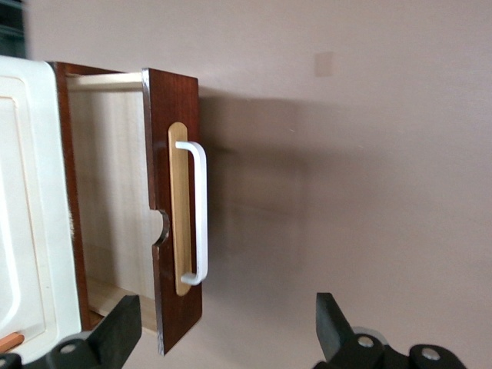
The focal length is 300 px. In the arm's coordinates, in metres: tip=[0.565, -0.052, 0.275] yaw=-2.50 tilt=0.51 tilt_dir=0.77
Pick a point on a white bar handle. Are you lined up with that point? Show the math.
White bar handle: pixel (197, 212)
Spot straight below the gripper: (337, 187)
Gap right in the image ≈ -0.112 m
Gap up in the image ≈ -0.009 m
Image right, in the arm's axes = (cos(yaw), sin(yaw)) = (cos(-2.50), sin(-2.50)) = (-0.801, -0.598)
Image up, in the arm's axes = (-sin(yaw), cos(yaw)) = (0.598, -0.801)
Move = gap right * image right + gap up * image up = -0.112 * (-0.801, -0.598) + (-0.009) * (0.598, -0.801) = (0.084, 0.074) m
New position = tip + move = (0.565, -0.052) + (0.084, 0.074) = (0.649, 0.022) m
Length of the move = sqrt(0.084^2 + 0.074^2) = 0.112 m
Lined up (within 0.02 m)? 0.112 >= 0.02, so no
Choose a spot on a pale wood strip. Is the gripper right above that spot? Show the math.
Pale wood strip: pixel (179, 207)
Spot straight below the gripper: (337, 187)
Gap right in the image ≈ -0.129 m
Gap up in the image ≈ -0.004 m
Image right, in the arm's axes = (cos(yaw), sin(yaw)) = (cos(-2.50), sin(-2.50)) = (-0.801, -0.598)
Image up, in the arm's axes = (-sin(yaw), cos(yaw)) = (0.598, -0.801)
Move = gap right * image right + gap up * image up = -0.129 * (-0.801, -0.598) + (-0.004) * (0.598, -0.801) = (0.101, 0.080) m
New position = tip + move = (0.565, -0.052) + (0.101, 0.080) = (0.666, 0.028) m
Length of the move = sqrt(0.101^2 + 0.080^2) = 0.129 m
Lined up (within 0.02 m)? 0.129 >= 0.02, so no
